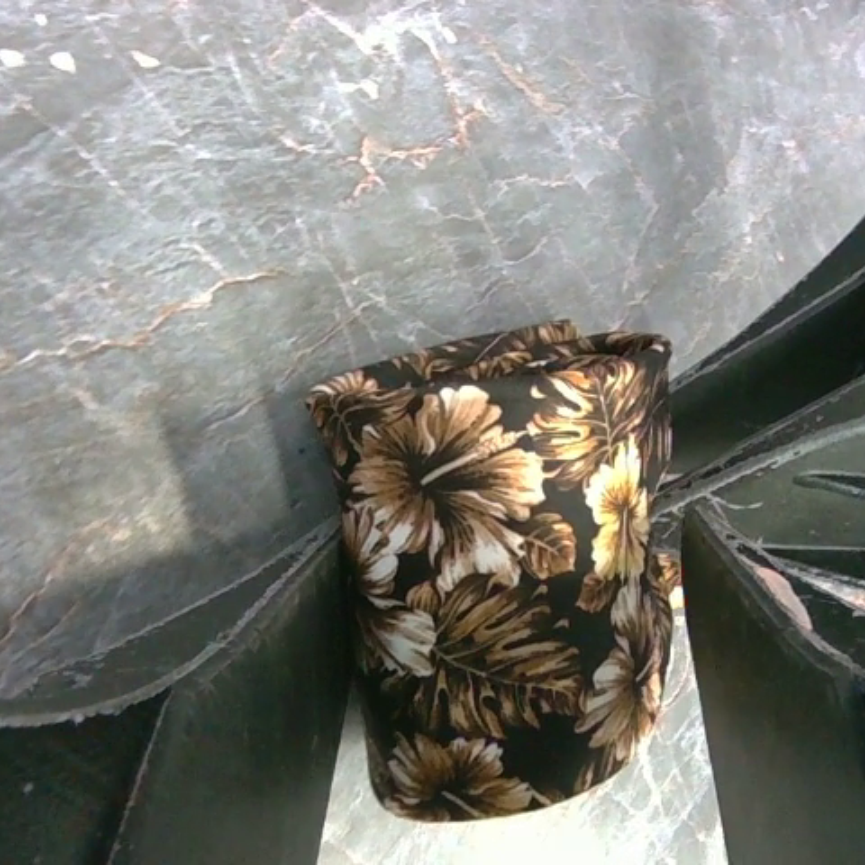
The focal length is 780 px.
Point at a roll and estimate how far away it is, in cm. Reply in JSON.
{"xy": [503, 541], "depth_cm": 11.5}
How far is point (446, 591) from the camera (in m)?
0.116
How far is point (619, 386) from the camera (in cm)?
12.2
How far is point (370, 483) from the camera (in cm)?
11.9
